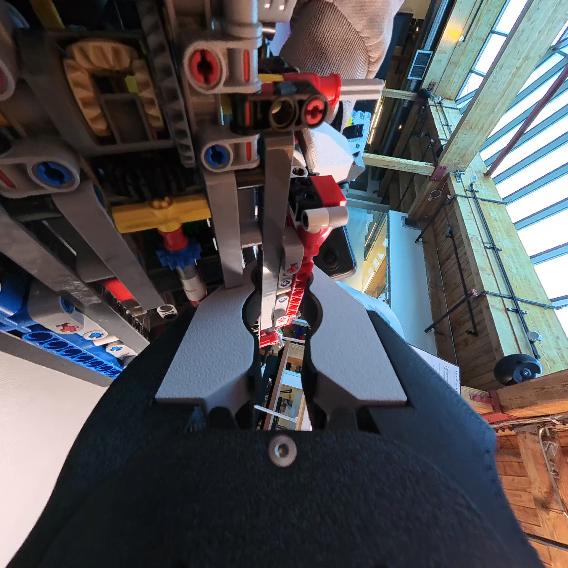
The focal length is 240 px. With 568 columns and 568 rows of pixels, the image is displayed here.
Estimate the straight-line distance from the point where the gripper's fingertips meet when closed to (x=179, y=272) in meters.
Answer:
0.070

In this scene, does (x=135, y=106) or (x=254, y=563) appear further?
(x=135, y=106)

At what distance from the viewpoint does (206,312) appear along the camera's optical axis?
0.092 meters

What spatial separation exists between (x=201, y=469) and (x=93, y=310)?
0.079 metres

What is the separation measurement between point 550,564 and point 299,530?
12.476ft

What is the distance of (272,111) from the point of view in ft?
0.208

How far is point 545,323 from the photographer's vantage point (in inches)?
121.34

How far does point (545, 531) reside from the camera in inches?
80.73

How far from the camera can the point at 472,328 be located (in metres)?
3.828

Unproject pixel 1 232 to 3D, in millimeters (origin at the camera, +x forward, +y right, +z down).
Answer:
(62, -73, -13)

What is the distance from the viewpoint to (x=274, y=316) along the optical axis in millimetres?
137

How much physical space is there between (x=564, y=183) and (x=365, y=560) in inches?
253.34

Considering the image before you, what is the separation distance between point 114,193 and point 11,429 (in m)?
0.112

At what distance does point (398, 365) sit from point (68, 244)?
0.111m

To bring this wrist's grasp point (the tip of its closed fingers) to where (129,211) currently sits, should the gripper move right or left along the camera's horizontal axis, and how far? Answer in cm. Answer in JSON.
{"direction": "left", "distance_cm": 4.4}

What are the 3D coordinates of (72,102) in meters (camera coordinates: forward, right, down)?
(0.052, -0.046, -0.040)

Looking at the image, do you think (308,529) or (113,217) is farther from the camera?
(113,217)

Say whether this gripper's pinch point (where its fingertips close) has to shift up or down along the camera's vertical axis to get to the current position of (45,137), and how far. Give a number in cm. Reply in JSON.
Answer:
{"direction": "up", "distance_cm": 1.9}

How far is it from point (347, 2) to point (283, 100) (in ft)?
0.561

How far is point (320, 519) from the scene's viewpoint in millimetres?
41

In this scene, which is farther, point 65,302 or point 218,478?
point 65,302

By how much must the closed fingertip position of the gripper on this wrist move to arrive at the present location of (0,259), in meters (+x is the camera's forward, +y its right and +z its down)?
(-0.077, -0.090, 0.007)

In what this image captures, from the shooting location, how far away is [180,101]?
0.057 meters

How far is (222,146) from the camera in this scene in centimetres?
6.4

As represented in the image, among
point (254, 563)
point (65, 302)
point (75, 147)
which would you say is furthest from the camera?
point (65, 302)

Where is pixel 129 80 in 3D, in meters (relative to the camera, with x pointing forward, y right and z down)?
(0.057, -0.037, -0.049)

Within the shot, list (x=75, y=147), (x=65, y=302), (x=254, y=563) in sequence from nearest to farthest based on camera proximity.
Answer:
(x=254, y=563)
(x=75, y=147)
(x=65, y=302)
